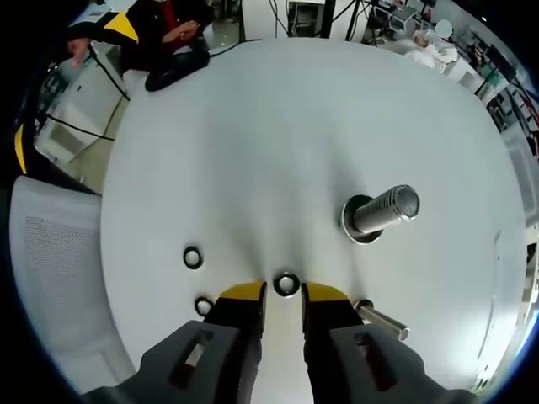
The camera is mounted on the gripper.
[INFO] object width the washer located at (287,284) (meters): 0.018
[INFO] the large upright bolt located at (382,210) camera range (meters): 0.079
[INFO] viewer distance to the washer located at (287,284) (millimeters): 120
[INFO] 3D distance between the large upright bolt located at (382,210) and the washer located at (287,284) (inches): 3.2
